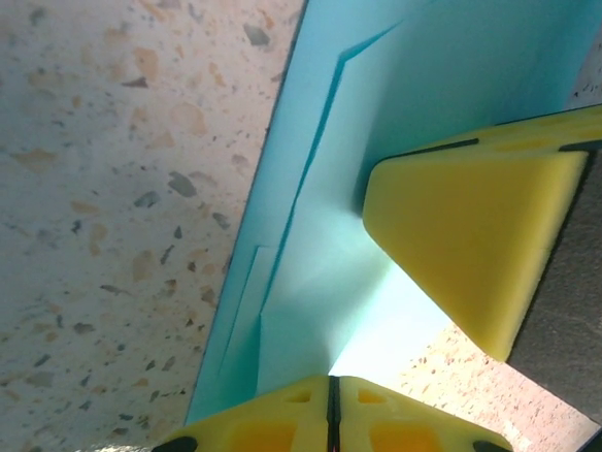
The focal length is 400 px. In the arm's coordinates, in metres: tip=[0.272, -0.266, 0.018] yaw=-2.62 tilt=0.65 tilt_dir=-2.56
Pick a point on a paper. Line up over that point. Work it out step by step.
Paper: pixel (432, 92)
Going straight down, the gripper lands at: (312, 372)
Error right in the image ≈ 0.032 m
Error up in the image ≈ 0.064 m
Image right, in the arm's axes = (cos(yaw), sin(yaw)) = (cos(-2.62), sin(-2.62)) = (-0.867, -0.498)
Image up, in the arm's axes = (-sin(yaw), cos(yaw)) = (0.498, -0.867)
Move = error right × image right + error up × image up = 0.032 × (-0.867, -0.498) + 0.064 × (0.498, -0.867) = (0.004, -0.071) m
New position = tip + move = (0.272, -0.266) + (0.004, -0.071) = (0.276, -0.337) m
Distance to move = √(0.004² + (-0.071)²) = 0.071 m
Lined up to begin with (within 0.02 m)? 0.071 ≥ 0.02, so no
